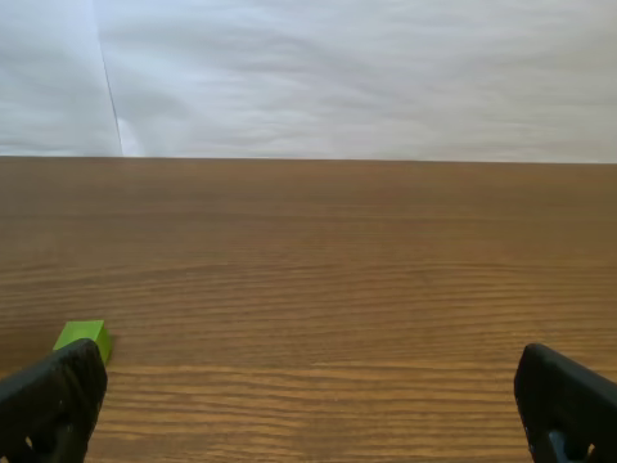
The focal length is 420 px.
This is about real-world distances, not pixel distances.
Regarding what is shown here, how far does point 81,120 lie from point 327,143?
14.01 inches

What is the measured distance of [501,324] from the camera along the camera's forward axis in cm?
35.9

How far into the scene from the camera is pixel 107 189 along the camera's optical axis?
21.32 inches

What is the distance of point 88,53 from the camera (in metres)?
0.552

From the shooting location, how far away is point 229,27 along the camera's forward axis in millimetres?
545

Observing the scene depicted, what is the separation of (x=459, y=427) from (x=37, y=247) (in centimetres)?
42.5

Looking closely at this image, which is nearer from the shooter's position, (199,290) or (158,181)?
(199,290)

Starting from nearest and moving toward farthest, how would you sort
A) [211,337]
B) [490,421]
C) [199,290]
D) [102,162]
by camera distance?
[490,421]
[211,337]
[199,290]
[102,162]

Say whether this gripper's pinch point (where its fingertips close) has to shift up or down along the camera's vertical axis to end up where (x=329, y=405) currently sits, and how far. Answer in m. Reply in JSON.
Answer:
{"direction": "down", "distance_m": 0.088}

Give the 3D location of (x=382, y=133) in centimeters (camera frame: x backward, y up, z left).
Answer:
(-63.5, 14.8, -11.1)

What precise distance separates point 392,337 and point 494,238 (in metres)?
0.211

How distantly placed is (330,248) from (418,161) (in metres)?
0.286

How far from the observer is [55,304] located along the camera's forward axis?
0.361 meters

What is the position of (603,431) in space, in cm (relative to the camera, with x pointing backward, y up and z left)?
(-7.0, -3.4, -4.9)

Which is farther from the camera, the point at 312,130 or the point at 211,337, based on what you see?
the point at 312,130

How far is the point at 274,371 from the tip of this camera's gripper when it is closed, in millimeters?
223

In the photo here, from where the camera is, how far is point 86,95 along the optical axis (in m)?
0.582

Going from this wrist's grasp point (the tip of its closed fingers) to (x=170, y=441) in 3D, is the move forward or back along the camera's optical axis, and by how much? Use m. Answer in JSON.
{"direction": "forward", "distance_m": 0.160}

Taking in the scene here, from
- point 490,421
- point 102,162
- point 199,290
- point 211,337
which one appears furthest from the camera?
point 102,162

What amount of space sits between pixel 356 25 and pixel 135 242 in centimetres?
38.9

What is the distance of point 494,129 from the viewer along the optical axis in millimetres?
640

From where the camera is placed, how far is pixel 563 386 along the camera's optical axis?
80 millimetres

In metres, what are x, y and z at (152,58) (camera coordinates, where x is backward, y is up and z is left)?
(-0.560, 0.230, 0.208)

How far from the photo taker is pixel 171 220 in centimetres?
48.4

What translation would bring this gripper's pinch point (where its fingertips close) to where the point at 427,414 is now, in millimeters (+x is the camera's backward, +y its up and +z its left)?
(-184, -93, -80)

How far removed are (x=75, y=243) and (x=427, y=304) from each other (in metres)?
0.360

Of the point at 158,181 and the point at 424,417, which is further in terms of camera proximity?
the point at 158,181
